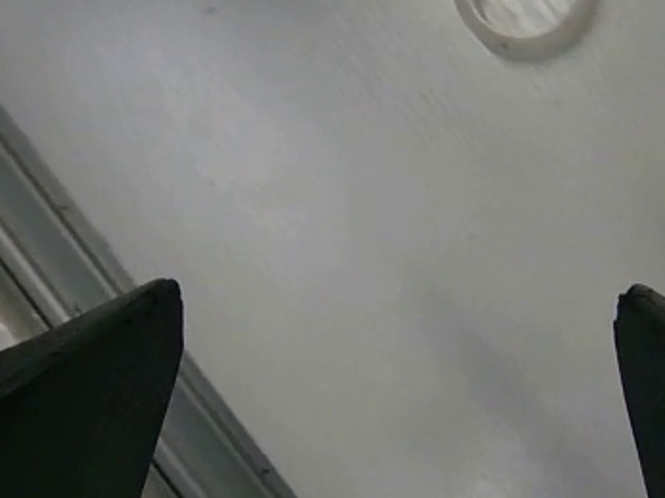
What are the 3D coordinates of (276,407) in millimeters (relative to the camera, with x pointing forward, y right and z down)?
(342, -24, 69)

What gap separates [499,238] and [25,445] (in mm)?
223

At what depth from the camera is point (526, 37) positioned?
27.7 cm

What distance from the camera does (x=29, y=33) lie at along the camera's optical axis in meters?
0.352

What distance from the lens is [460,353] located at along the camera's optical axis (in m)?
0.308

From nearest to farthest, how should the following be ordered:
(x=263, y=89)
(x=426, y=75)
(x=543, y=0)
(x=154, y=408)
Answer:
1. (x=154, y=408)
2. (x=543, y=0)
3. (x=426, y=75)
4. (x=263, y=89)

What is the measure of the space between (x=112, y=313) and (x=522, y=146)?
197 mm

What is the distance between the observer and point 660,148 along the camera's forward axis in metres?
0.267

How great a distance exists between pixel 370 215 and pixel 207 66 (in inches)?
3.74

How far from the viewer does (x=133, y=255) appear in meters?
0.354

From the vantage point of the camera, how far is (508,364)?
0.302m

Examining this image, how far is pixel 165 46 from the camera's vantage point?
1.082 ft

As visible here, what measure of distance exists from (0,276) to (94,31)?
0.129m

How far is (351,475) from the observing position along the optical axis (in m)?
0.335

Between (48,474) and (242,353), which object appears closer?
(48,474)

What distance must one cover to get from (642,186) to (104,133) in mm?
233

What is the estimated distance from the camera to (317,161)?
12.40 inches

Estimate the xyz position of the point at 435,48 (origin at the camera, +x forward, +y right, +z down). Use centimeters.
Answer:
(29.0, 4.1, -7.9)

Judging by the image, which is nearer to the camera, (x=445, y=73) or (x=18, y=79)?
(x=445, y=73)

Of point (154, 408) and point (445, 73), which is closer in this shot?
point (154, 408)

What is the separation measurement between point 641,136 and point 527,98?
0.148 feet

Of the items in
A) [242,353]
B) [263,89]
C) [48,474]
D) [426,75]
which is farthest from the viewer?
[242,353]

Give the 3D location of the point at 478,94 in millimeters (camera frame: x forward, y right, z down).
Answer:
(287, 57, -60)
